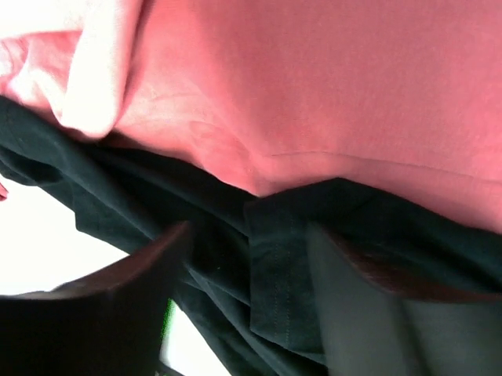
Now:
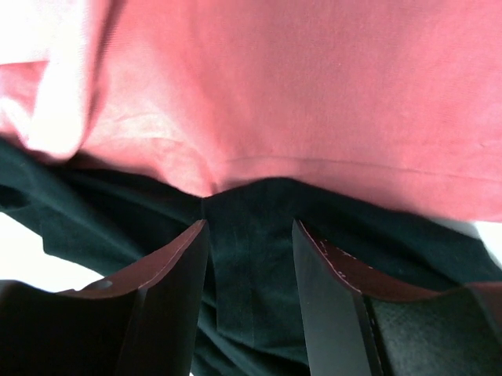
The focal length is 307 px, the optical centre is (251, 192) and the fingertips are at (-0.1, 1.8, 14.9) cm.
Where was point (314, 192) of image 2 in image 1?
[384, 197]
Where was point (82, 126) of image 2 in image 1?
[116, 105]
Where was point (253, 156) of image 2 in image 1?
[305, 151]
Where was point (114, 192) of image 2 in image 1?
[144, 176]
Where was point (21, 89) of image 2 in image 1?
[54, 61]
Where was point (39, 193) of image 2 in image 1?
[71, 173]
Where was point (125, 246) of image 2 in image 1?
[152, 232]
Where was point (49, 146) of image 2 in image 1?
[82, 125]
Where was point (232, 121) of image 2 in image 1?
[285, 109]
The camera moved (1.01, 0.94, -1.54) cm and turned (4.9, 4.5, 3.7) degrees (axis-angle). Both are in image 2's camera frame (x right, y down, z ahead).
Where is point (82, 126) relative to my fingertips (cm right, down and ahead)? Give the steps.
In image 1: (116, 105)
Lens distortion: small
Corrected for the turn = (116, 105) rotated by (-4.9, -4.5, -3.7) degrees = (84, 140)
Disparity in y = 140 - 126 = 14 px
Pixels from centre = 140 - 192 = -52 px
Depth = (focal length × move down - pixels from centre × move ahead) / disparity = (307 × 0.94 - (-52) × (-1.54)) / 14 = (288.58 - 80.08) / 14 = 208.5 / 14 = 14.9 cm
Right of the camera = (x - centre x) × depth / focal length = (82 - 251) × 14.9 / 307 = -8.2 cm
Down from the camera = (y - centre y) × depth / focal length = (126 - 192) × 14.9 / 307 = -3.2 cm
Offset = (right, down, depth) - fingertips = (-8.2, -3.2, 14.9) - (-0.1, 1.8, 14.9) = (-8.1, -5.0, 0.0) cm
Between the fingers? no
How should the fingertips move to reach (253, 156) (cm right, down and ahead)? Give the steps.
In image 1: (305, 151)
Lens distortion: small
Corrected for the turn = (305, 151) rotated by (-4.9, -4.5, -3.7) degrees = (278, 175)
Disparity in x = 278 - 253 = 25 px
Pixels from centre = 278 - 251 = 27 px
Depth = (focal length × move right - pixels from centre × move ahead) / disparity = (307 × 1.01 - 27 × (-1.54)) / 25 = (310.07 - (-41.58)) / 25 = 351.65 / 25 = 14.1 cm
Right of the camera = (x - centre x) × depth / focal length = (253 - 251) × 14.1 / 307 = 0.1 cm
Down from the camera = (y - centre y) × depth / focal length = (156 - 192) × 14.1 / 307 = -1.7 cm
Offset = (right, down, depth) - fingertips = (0.1, -1.7, 14.1) - (-0.1, 1.8, 14.9) = (0.2, -3.5, -0.8) cm
Between the fingers? no
